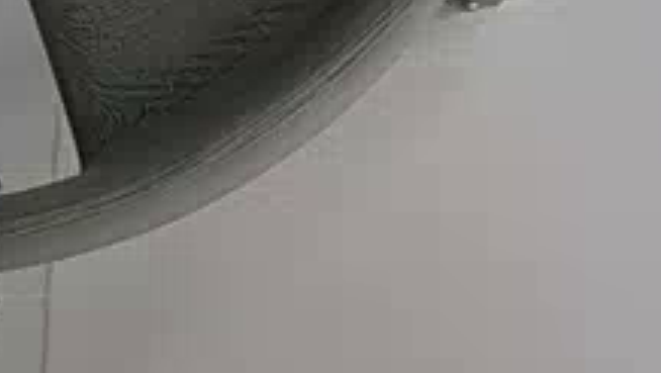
<question>how far away is the spot at pixel <401, 177> from the camera in this shot
[1] 213mm
[2] 331mm
[3] 137mm
[4] 88mm</question>
<answer>2</answer>
<question>I'd like to know which is nearer the camera: the spot at pixel <247, 280> or the spot at pixel <113, 159>.
[1] the spot at pixel <113, 159>
[2] the spot at pixel <247, 280></question>
<answer>1</answer>
<question>Please tell me the depth of the spot at pixel <450, 256> as seen from the camera.
[1] 330mm
[2] 97mm
[3] 179mm</question>
<answer>1</answer>
<question>How far away from the viewer does the spot at pixel <544, 37> sit?
[1] 341mm
[2] 607mm</question>
<answer>1</answer>
